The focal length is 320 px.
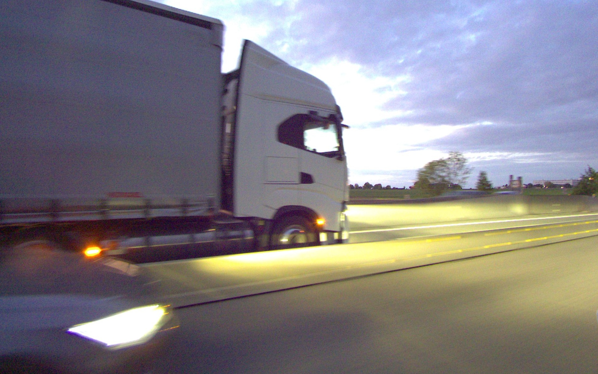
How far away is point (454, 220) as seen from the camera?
14.4 m

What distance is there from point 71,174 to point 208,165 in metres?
1.80

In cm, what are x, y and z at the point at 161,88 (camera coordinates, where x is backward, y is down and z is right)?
(-482, -142, -205)

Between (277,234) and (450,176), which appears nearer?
(277,234)

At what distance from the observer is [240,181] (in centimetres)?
541

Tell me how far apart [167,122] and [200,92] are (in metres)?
0.71

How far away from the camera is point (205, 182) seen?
203 inches

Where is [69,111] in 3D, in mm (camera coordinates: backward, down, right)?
(-4214, -943, -2973)

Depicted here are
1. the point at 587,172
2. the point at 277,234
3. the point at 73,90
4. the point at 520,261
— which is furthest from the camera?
the point at 587,172

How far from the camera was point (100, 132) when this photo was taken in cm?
435

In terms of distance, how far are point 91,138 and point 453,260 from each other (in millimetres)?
6760

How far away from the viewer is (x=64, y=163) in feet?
13.8

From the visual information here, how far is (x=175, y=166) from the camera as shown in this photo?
4.92m

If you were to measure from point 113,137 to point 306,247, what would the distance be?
478 cm

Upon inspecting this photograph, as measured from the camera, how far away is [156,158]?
4758 mm

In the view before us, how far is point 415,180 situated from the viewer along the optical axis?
5250cm

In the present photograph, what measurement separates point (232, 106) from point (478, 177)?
204ft

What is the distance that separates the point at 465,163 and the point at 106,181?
56348mm

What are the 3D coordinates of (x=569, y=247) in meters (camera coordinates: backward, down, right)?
(-8.33, 1.53, 7.12)

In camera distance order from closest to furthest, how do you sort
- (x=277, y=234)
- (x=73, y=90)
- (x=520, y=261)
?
(x=73, y=90) < (x=277, y=234) < (x=520, y=261)

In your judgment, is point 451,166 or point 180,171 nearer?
point 180,171

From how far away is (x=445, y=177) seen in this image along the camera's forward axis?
163 ft
